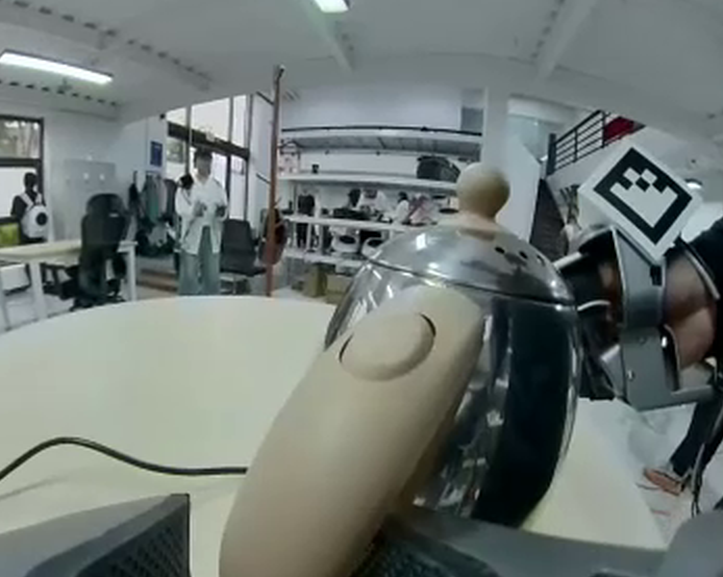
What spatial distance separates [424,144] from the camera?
309.0cm

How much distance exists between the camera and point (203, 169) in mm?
2520

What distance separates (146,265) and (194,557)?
17.474 ft

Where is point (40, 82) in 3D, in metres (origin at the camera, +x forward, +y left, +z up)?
(2.388, 3.702, 2.960)

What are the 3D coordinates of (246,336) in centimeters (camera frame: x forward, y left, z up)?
(54.1, 20.5, -8.5)

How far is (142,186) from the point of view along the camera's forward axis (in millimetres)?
4407

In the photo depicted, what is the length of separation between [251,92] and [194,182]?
190.1 cm

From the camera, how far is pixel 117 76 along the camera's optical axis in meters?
2.831

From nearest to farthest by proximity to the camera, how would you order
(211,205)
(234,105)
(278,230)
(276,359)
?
1. (276,359)
2. (278,230)
3. (211,205)
4. (234,105)

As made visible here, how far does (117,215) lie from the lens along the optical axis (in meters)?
1.881

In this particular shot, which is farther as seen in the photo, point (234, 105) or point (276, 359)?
point (234, 105)

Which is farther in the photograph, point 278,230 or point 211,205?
point 211,205

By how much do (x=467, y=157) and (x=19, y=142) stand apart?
18.103 feet

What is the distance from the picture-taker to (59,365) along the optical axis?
300 mm

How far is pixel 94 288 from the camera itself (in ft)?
5.687

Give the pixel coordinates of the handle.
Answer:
(346, 457)

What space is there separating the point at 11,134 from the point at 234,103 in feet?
12.553

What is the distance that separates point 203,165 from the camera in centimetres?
252.1
